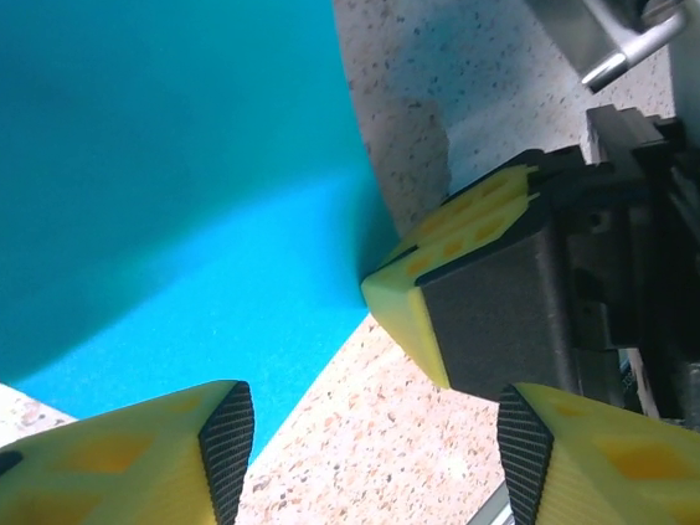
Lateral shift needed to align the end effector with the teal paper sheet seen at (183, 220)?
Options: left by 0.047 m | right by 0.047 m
left by 0.047 m

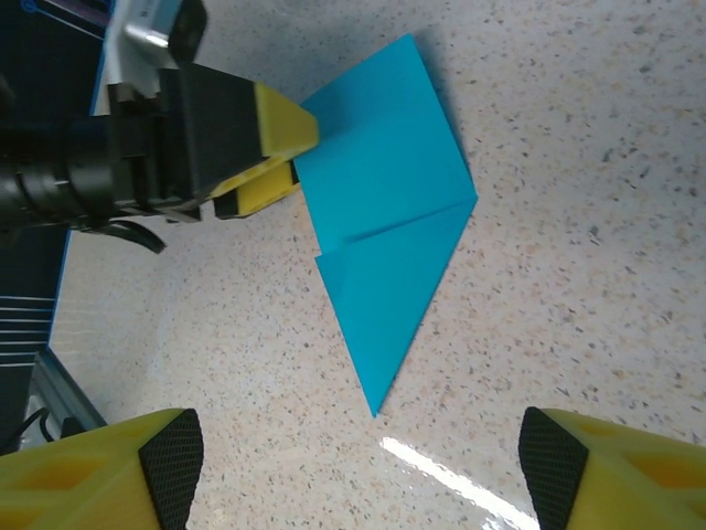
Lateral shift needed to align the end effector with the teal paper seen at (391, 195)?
Right by 0.018 m

